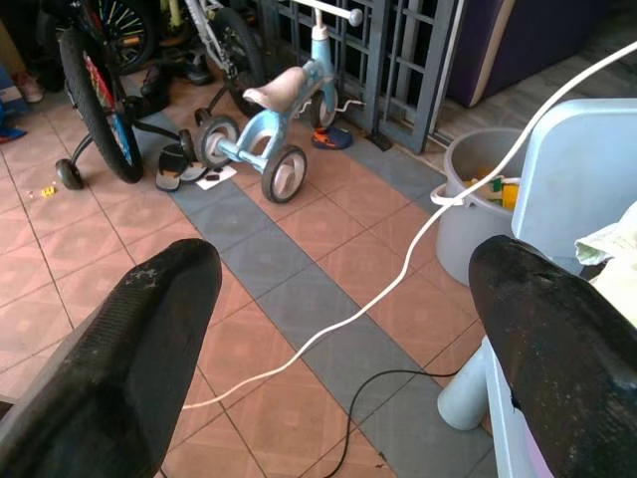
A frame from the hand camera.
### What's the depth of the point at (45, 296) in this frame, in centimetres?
In camera coordinates, the point at (45, 296) has a depth of 100.4 centimetres.

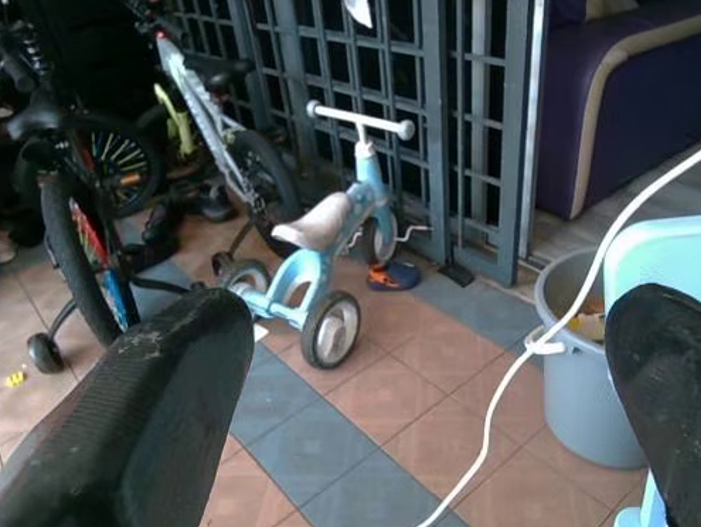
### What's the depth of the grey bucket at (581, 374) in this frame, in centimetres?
In camera coordinates, the grey bucket at (581, 374) has a depth of 88.4 centimetres.

